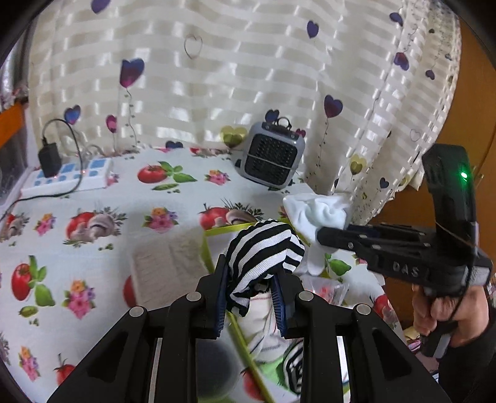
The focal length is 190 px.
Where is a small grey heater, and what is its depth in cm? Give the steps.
Position in the image: (272, 151)
Opposite edges: (245, 139), (299, 162)
Span in pixels = √((299 - 245)² + (162 - 139)²) = 59 px
Real span ≈ 11.9 cm
Depth = focal length × real span / span in pixels = 190 × 11.9 / 59 = 38.3 cm
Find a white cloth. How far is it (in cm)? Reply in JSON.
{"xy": [310, 211], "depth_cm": 17.2}
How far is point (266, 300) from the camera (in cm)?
18.9
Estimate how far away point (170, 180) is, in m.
0.362
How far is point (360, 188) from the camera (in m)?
0.809
